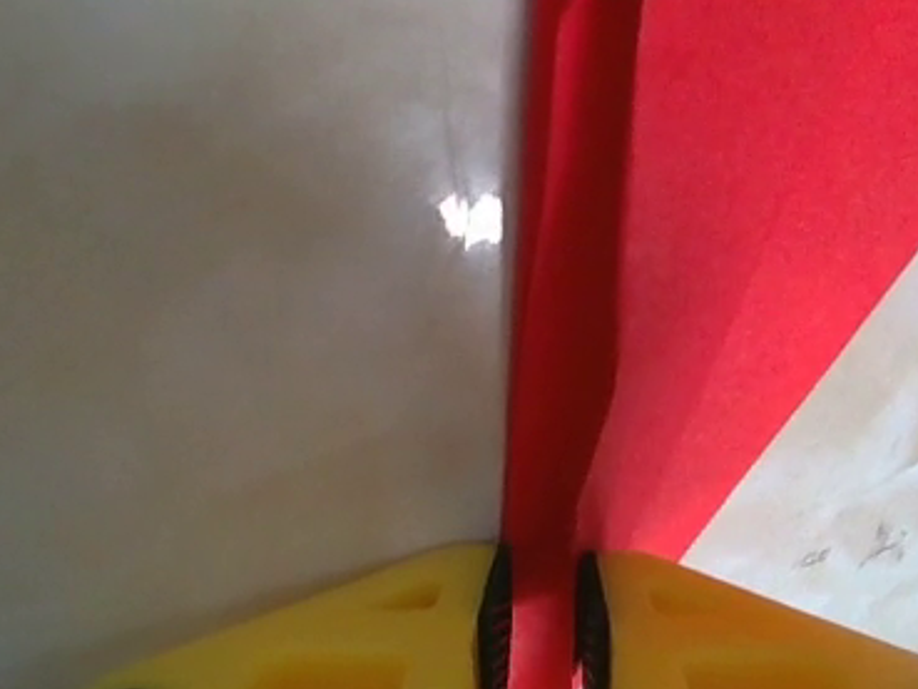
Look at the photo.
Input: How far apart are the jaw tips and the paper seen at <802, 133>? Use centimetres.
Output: 5.0 cm
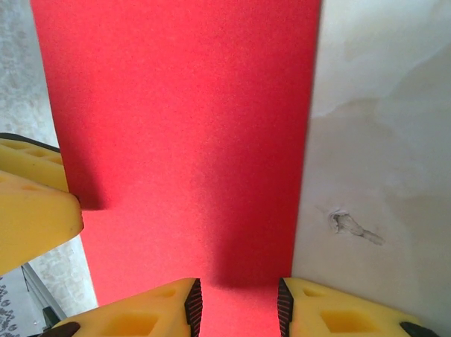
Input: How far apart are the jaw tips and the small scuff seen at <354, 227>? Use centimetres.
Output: 4.2 cm
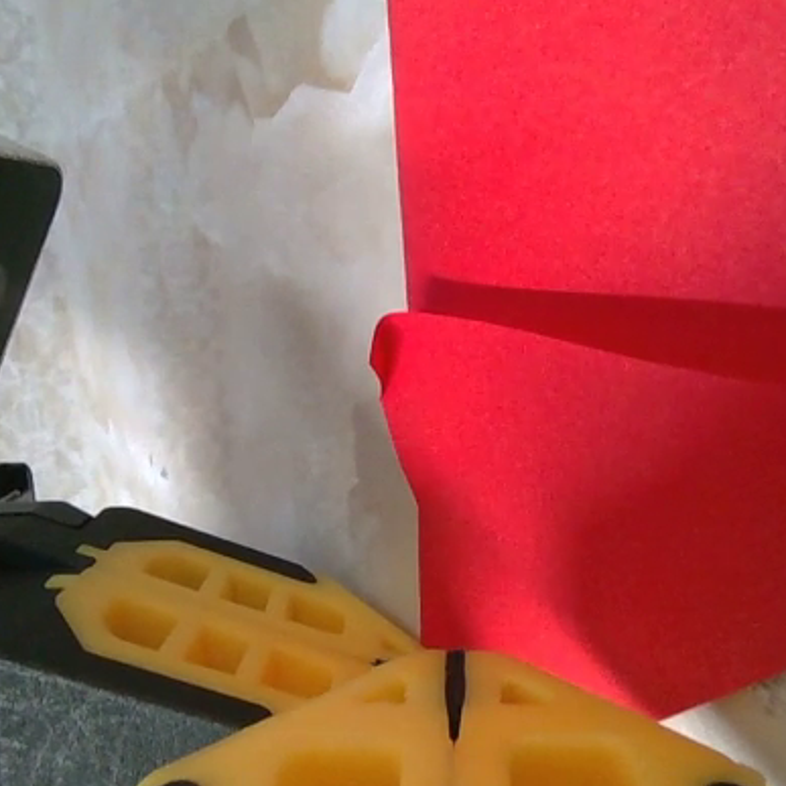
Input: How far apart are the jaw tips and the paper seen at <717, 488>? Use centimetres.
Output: 3.8 cm
